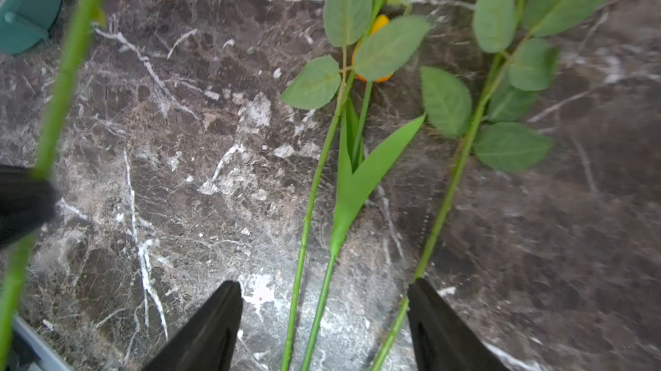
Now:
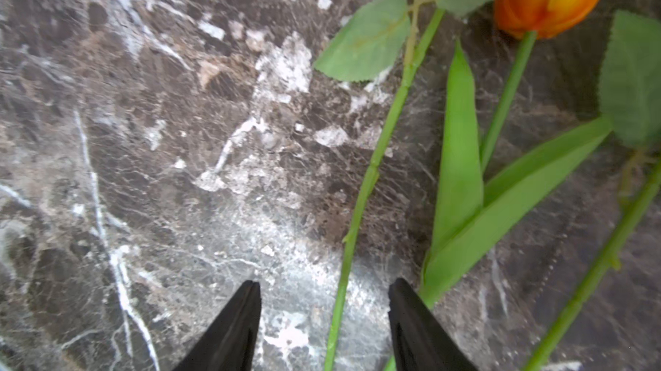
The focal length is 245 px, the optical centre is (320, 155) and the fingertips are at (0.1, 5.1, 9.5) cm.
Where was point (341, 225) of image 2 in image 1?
[292, 208]
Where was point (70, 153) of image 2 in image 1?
[118, 179]
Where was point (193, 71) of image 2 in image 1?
[200, 119]
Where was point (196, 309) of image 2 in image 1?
[196, 282]
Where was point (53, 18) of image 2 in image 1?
[116, 96]
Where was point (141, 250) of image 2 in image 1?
[160, 241]
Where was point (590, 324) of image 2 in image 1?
[455, 258]
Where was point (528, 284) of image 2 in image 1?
[413, 235]
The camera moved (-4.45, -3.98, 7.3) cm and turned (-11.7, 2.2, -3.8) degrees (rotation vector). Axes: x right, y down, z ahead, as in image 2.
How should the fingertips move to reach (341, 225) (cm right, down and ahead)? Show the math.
In image 1: (292, 208)
Lens distortion: small
Without the rotation = (292, 208) rotated by (11.7, -2.2, 3.8) degrees = (281, 155)
Disparity in y = 155 - 225 = -70 px
Pixels from centre = 155 - 155 = 0 px
Depth = (focal length · move down - pixels from centre · move ahead) / disparity = (245 · (-3.98) - 0 · 7.3) / (-70) = (-975.1 - 0) / (-70) = -975.1 / (-70) = 13.9 cm
Right of the camera ≈ 1.2 cm
Down from the camera ≈ 3.7 cm
Offset = (right, down, depth) - fingertips = (1.2, 3.7, 13.9) - (0.1, 5.1, 9.5) = (1.1, -1.4, 4.4) cm
Between the fingers? no
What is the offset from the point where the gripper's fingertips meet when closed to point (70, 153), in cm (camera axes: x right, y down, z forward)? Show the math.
In image 1: (118, 179)
Lens distortion: small
Without the rotation = (118, 179) rotated by (11.7, -2.2, 3.8) degrees = (101, 114)
Disparity in y = 114 - 153 = -39 px
Pixels from centre = 114 - 155 = -41 px
Depth = (focal length · move down - pixels from centre · move ahead) / disparity = (245 · (-3.98) - (-41) · 7.3) / (-39) = (-975.1 - (-299.3)) / (-39) = -675.8 / (-39) = 17.3 cm
Right of the camera = (x - centre x) · depth / focal length = (70 - 320) · 17.3 / 245 = -17.7 cm
Down from the camera = (y - centre y) · depth / focal length = (153 - 155) · 17.3 / 245 = -0.1 cm
Offset = (right, down, depth) - fingertips = (-17.7, -0.1, 17.3) - (0.1, 5.1, 9.5) = (-17.8, -5.2, 7.8) cm
Between the fingers? no
